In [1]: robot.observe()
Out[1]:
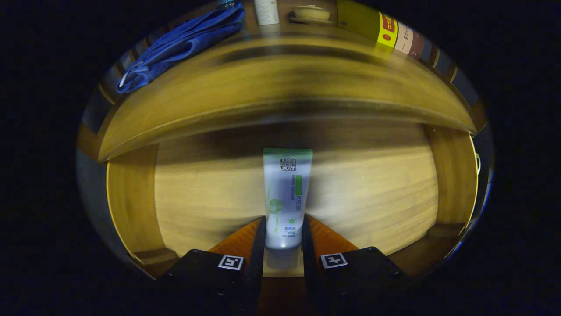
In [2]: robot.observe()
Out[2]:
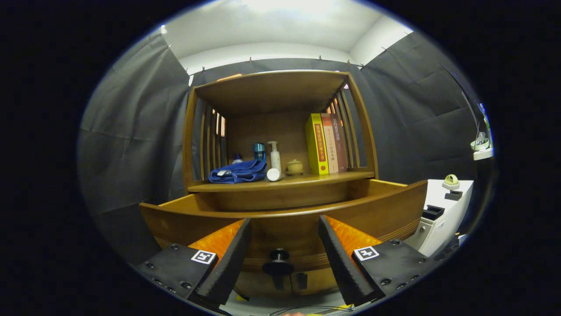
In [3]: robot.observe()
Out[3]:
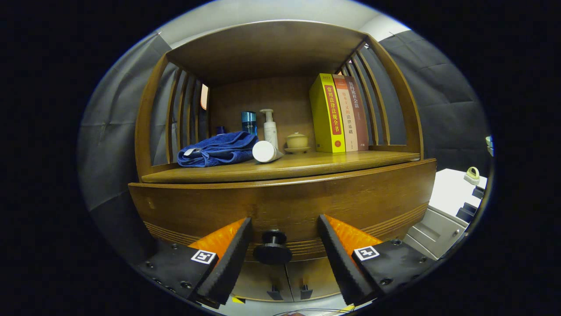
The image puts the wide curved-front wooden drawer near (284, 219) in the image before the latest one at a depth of sixteen centimetres.
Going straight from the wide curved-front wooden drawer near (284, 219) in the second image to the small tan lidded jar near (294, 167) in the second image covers forty-eight centimetres.
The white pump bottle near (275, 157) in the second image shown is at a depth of sixty-seven centimetres.
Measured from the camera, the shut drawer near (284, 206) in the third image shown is fifteen centimetres away.
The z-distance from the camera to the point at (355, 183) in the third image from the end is sixteen centimetres.
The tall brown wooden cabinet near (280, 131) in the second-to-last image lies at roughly seventy-three centimetres from the camera.
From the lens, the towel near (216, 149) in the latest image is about twenty-seven centimetres away.
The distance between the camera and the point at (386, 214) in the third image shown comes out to sixteen centimetres.
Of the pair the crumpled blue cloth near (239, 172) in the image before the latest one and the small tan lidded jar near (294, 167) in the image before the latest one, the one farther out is the small tan lidded jar.
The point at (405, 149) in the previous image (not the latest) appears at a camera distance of ninety-eight centimetres.
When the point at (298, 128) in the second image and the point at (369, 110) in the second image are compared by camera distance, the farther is the point at (369, 110) in the second image.
